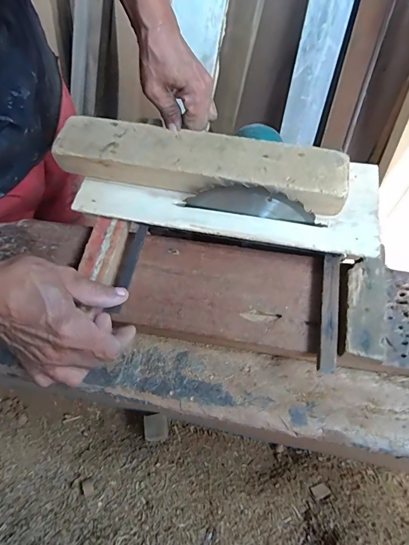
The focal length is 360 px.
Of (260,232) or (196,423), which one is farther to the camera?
(196,423)

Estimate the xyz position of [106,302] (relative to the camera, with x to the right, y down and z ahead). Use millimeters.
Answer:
(-93, 28, 341)

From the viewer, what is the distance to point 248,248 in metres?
0.41

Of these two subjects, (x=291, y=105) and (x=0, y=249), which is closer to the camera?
(x=0, y=249)

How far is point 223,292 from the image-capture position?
38.3 cm

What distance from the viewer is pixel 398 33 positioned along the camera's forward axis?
86.4 cm

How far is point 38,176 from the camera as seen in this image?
1.902ft

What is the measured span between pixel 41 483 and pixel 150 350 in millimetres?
422

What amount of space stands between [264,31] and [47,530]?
127.9 cm

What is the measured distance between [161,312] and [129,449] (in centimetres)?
40.1

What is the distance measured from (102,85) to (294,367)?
1101 millimetres

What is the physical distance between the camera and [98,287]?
0.34 m

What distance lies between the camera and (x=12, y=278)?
29.2 cm

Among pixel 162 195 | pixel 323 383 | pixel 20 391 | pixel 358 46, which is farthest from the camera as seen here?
pixel 358 46

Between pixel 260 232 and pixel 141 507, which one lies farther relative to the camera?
pixel 141 507

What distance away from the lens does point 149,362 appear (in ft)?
1.26

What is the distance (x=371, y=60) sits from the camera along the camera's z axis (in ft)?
3.00

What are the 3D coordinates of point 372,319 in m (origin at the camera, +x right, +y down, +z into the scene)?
(0.164, 0.046, 0.349)

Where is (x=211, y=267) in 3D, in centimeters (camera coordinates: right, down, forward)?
(0.8, -0.6, 39.8)

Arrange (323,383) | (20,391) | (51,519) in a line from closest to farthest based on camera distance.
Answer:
(323,383) < (51,519) < (20,391)

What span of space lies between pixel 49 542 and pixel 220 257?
52.0cm

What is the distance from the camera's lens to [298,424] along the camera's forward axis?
1.161 feet

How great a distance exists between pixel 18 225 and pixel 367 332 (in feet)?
1.33
